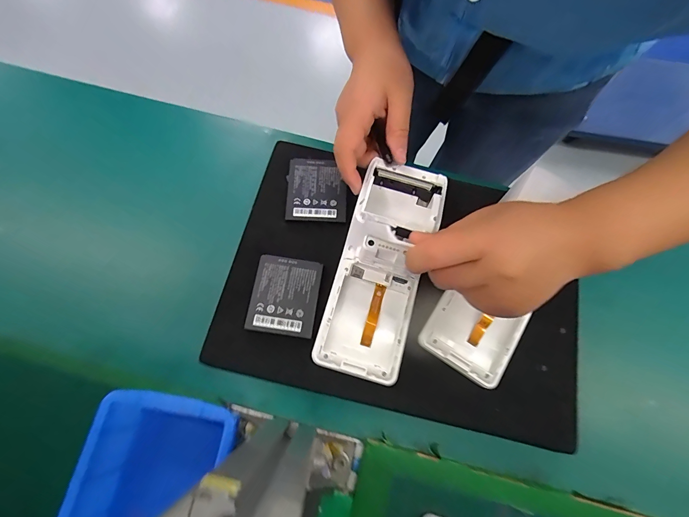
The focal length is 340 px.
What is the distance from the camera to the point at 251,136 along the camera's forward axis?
64.3 cm

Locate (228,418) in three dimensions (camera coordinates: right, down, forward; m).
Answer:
(-0.084, 0.116, 0.245)

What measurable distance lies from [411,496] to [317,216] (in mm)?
263

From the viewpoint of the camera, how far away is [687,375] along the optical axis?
0.81 meters

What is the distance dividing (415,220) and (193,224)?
450 mm

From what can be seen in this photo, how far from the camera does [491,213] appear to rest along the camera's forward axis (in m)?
0.22

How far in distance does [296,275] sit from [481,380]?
19.6 cm

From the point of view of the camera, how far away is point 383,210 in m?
0.34

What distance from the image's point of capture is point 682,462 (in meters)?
0.61

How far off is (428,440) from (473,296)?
155mm

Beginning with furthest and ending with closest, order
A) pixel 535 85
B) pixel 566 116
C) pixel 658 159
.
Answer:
1. pixel 566 116
2. pixel 535 85
3. pixel 658 159

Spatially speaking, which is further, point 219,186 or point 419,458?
point 219,186

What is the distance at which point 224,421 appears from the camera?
24.3cm

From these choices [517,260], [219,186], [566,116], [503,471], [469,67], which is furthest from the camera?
[219,186]

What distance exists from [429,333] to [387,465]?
11.7 cm

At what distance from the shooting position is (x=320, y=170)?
1.195 feet

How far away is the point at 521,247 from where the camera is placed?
204 mm

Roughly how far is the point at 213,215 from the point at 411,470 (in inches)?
21.38

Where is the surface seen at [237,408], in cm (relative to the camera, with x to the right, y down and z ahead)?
(-9.8, 13.8, 30.9)

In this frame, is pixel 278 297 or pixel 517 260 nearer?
pixel 517 260

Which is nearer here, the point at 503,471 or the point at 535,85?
the point at 503,471

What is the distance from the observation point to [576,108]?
0.48 meters

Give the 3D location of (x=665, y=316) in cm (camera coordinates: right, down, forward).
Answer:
(94.2, 16.9, 98.9)
